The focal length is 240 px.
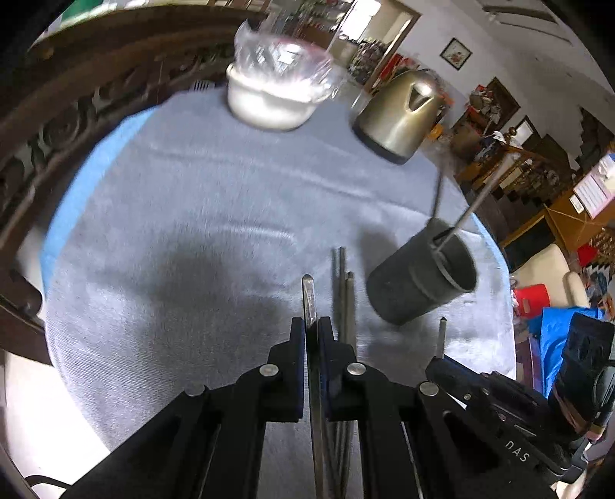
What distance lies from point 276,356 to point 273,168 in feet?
0.960

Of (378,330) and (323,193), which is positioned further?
(323,193)

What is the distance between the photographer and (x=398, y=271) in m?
0.224

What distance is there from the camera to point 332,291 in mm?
259

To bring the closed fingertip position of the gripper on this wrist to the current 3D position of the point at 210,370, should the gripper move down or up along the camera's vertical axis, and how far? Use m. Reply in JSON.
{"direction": "down", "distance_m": 0.056}

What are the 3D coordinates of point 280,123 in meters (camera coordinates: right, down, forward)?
(-0.047, -0.247, 0.361)

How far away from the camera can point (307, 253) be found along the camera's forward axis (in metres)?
0.272

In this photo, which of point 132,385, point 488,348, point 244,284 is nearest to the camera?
point 132,385

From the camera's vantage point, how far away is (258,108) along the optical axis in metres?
0.322

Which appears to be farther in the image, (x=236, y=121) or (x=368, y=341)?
(x=236, y=121)

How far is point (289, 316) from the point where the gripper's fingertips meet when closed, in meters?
0.098

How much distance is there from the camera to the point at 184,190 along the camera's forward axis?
0.245m

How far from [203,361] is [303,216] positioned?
207mm

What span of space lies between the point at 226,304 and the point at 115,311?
0.357ft

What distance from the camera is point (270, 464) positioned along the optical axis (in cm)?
14.7

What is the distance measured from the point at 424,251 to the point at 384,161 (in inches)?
14.82

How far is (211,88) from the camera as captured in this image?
393 millimetres

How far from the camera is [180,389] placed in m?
0.155

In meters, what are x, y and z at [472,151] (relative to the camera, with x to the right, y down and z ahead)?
(3.112, -2.114, 3.250)

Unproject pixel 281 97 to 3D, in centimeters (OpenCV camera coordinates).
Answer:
(-3.9, -26.3, 30.4)

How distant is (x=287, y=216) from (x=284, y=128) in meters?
0.209

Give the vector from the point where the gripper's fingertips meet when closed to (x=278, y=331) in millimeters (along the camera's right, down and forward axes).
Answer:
(-26, 29, 84)

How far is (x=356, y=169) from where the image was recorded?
1.356 ft

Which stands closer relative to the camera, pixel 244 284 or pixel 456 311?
pixel 244 284

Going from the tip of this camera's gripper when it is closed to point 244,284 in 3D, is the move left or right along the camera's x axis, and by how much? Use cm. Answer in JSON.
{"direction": "left", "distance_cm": 6.0}

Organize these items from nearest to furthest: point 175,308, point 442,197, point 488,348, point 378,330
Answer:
1. point 175,308
2. point 378,330
3. point 488,348
4. point 442,197

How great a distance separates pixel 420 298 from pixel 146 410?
0.869 ft
